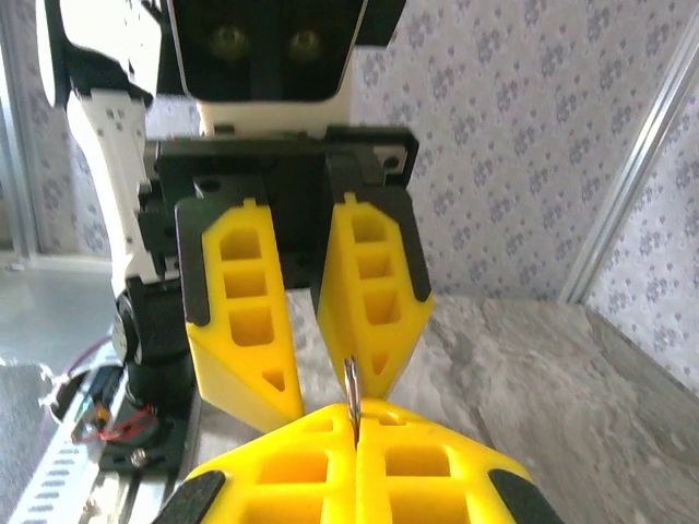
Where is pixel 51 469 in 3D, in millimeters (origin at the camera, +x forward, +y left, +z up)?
(374, 265, -184)

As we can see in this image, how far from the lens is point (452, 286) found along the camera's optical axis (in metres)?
0.862

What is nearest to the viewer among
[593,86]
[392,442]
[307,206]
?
[392,442]

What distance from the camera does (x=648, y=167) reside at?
77.7cm

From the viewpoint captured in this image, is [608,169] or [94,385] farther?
[608,169]

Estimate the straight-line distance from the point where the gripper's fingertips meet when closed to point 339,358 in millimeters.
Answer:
40

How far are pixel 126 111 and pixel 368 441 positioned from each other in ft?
1.450

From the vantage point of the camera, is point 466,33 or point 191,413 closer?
point 191,413

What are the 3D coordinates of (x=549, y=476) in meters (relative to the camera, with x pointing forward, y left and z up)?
(0.465, -0.219, -0.236)

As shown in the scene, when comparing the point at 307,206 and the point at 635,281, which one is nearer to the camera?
the point at 307,206

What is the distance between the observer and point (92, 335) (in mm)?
530

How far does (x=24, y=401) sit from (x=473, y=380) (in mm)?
527

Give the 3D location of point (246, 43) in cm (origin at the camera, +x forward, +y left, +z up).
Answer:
(10.3, 2.5, 5.3)

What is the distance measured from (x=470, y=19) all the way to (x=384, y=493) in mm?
723

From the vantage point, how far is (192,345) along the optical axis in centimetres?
10.5

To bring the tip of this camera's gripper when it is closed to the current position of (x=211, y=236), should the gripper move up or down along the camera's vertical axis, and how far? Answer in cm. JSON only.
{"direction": "up", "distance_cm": 4.2}

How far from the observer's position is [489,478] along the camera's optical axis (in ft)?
0.200

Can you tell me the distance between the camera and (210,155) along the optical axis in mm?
128

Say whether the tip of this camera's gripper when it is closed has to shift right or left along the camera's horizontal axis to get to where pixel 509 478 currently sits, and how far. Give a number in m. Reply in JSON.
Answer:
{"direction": "right", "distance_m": 0.022}

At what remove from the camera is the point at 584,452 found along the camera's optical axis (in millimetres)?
506

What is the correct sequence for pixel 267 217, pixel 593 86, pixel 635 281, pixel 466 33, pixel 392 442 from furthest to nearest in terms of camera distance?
pixel 635 281
pixel 593 86
pixel 466 33
pixel 267 217
pixel 392 442

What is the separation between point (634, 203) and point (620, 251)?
9.5 centimetres

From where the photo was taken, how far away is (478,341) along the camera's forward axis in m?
0.678

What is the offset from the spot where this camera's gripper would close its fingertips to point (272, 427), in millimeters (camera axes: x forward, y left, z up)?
(13, 21, -6)

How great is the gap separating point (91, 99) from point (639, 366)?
2.776 feet

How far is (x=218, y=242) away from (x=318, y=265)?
4.9cm

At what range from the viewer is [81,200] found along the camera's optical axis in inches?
25.97
